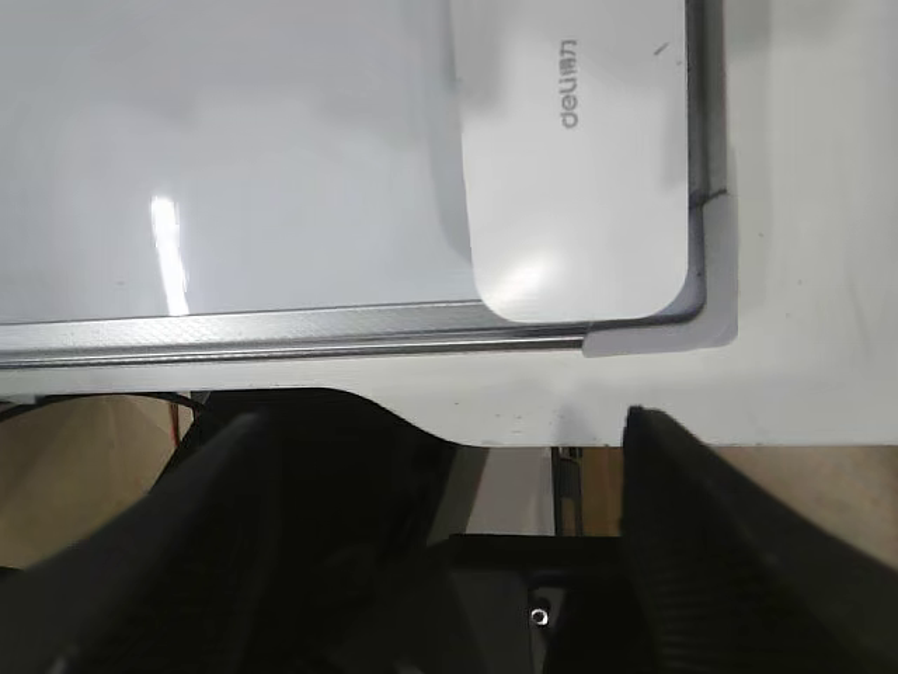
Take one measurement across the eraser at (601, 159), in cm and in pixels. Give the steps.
Physical size ~ 6.0 cm
Opposite edges: (462, 161), (688, 159)
Size in the image = sqrt((688 - 462)**2 + (161 - 159)**2) = 226 px
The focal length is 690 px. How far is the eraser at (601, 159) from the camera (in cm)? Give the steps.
Depth = focal length * physical size / size in the image = 690 * 6.0 / 226 = 18.3 cm
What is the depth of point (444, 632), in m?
0.273
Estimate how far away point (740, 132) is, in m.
0.214
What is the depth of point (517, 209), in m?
0.193
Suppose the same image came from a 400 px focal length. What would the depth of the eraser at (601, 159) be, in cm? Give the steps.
Depth = focal length * physical size / size in the image = 400 * 6.0 / 226 = 10.6 cm
